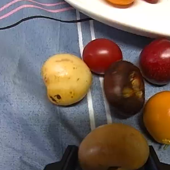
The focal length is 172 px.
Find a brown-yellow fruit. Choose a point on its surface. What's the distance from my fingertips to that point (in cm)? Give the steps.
Where the fingertips would meet: at (108, 150), depth: about 13.1 cm
Brown-yellow fruit: at (113, 152), depth: about 9.3 cm
Forward = object depth - fingertip depth = 9.3 - 13.1 = -3.8 cm
Right of the fingertips: about 0.3 cm
Down from the fingertips: about -0.9 cm
Distance = sqrt(forward^2 + right^2 + down^2) = sqrt((-3.8)^2 + 0.3^2 + (-0.9)^2) = 3.9 cm
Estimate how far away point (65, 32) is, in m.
0.16
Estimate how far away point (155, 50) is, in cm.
12.8
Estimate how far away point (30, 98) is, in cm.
12.9
